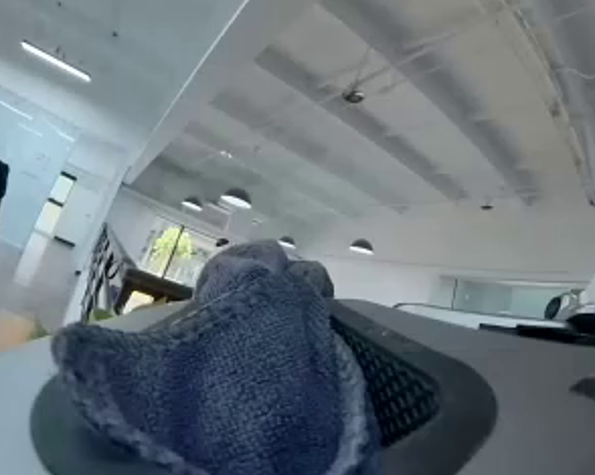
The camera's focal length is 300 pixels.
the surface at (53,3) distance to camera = 2.786 m.
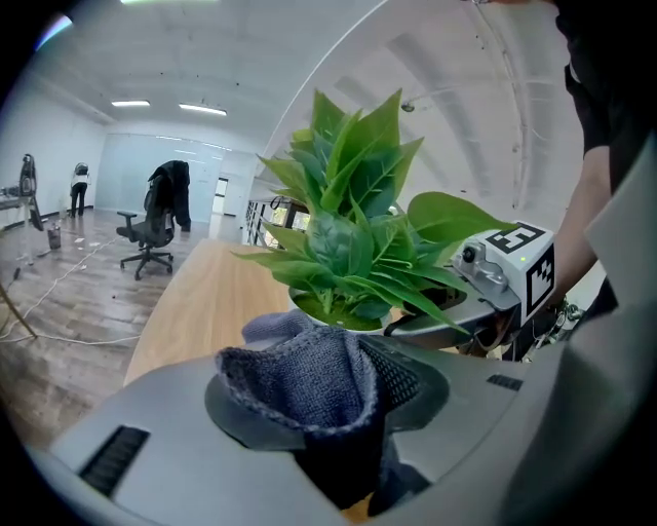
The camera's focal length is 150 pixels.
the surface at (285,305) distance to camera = 0.292 m.
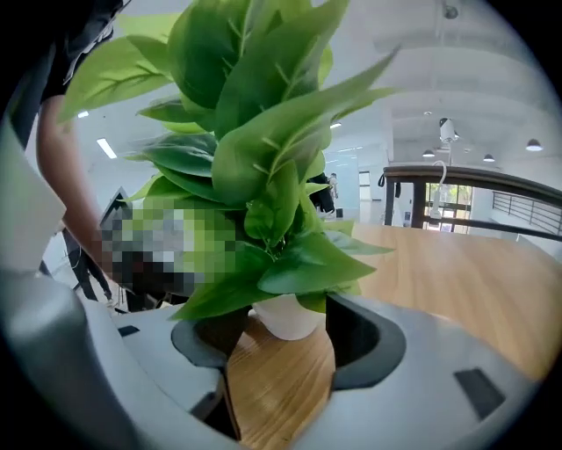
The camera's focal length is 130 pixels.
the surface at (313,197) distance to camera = 1.964 m.
